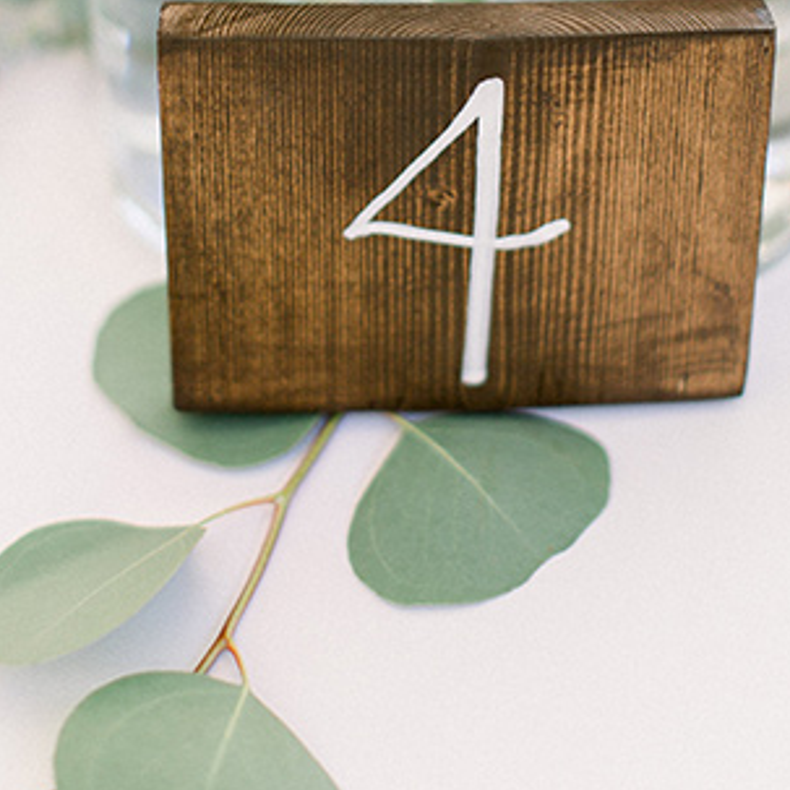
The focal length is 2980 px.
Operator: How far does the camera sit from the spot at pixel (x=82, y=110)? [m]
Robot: 0.818 meters
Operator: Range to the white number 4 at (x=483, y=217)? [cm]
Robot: 68.0 centimeters
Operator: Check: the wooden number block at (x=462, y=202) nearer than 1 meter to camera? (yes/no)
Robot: yes
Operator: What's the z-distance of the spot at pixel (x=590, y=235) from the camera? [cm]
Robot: 68.6 centimeters
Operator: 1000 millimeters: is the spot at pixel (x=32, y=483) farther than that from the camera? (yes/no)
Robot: no
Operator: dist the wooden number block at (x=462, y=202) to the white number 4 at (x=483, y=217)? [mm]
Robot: 6 millimeters
